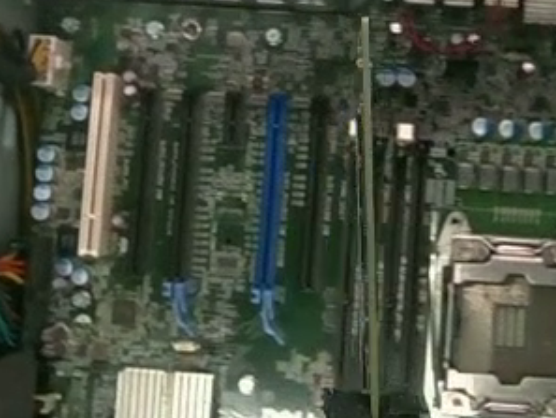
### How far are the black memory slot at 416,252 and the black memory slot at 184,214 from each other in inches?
4.3 in

